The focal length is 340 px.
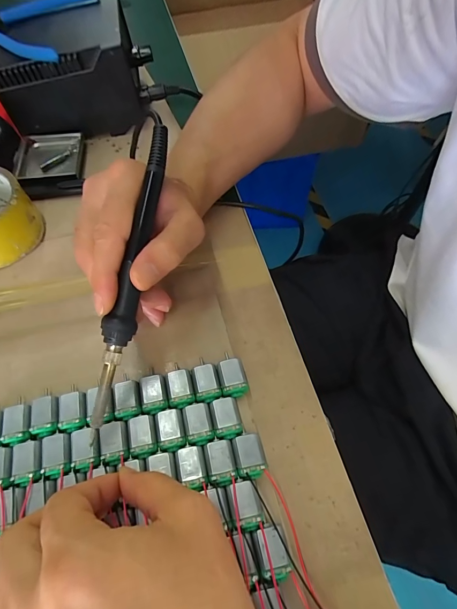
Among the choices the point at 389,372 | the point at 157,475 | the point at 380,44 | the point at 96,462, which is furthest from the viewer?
the point at 389,372

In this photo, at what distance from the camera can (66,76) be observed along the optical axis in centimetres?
33.6

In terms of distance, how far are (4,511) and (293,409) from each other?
0.655ft

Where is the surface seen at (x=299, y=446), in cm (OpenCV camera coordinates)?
(4.9, 10.0, 23.7)

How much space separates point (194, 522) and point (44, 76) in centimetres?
40.7

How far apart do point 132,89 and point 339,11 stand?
0.690ft

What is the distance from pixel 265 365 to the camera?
0.264 metres

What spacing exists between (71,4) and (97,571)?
20.34 inches

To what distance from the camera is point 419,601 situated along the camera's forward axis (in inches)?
17.61

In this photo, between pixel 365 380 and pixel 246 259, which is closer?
pixel 246 259

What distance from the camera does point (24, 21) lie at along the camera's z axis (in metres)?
0.371

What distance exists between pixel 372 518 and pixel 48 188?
0.456 meters

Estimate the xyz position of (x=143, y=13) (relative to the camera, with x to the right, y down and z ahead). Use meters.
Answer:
(-0.144, -0.491, 0.582)

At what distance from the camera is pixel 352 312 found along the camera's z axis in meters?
0.388

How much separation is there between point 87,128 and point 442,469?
49.6 cm

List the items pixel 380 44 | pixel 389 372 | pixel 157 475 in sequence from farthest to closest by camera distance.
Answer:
pixel 389 372 > pixel 380 44 > pixel 157 475

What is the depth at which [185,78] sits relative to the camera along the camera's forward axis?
24.16 inches

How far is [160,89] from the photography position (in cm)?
38.4

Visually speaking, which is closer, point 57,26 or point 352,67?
point 352,67

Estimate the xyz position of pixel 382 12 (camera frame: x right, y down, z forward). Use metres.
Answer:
(0.112, -0.213, 0.263)

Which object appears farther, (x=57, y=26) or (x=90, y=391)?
(x=57, y=26)

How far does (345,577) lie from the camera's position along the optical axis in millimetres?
201

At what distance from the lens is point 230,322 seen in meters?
0.281
